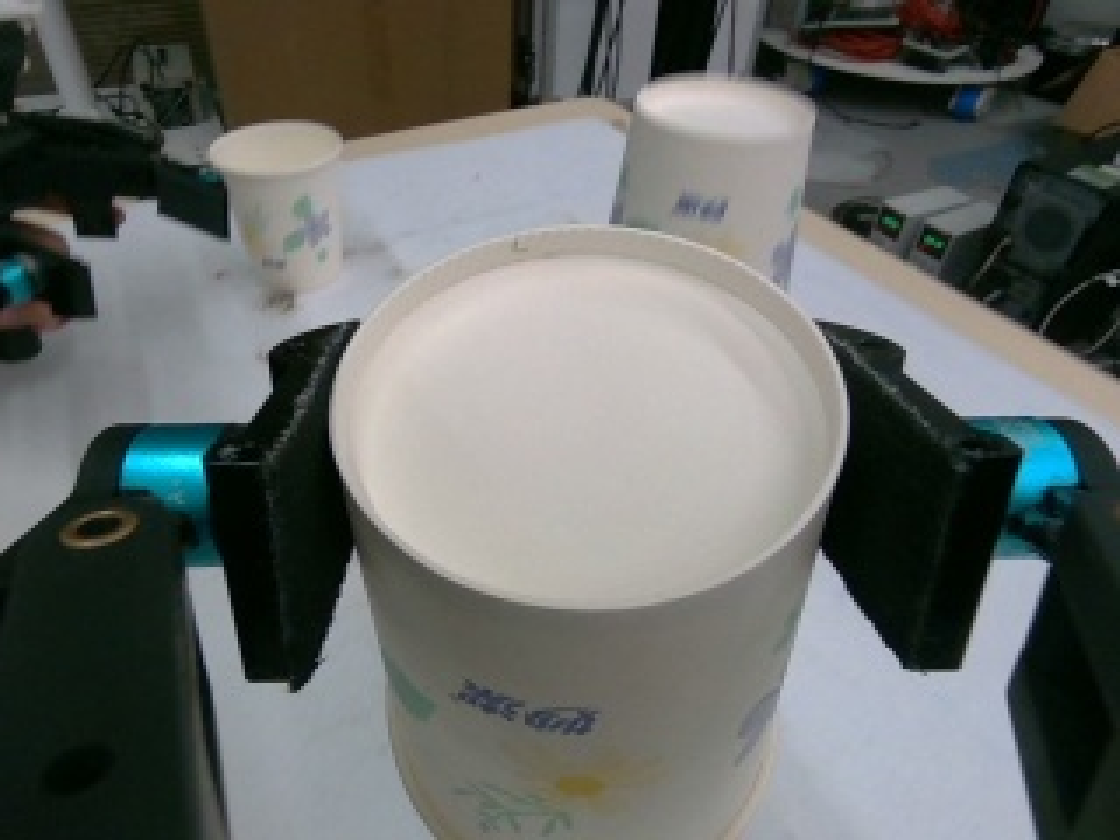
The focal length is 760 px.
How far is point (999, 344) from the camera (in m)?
0.451
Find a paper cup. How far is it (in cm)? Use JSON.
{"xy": [712, 187], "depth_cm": 21.5}
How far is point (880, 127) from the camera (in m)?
2.435
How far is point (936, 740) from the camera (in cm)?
25.8
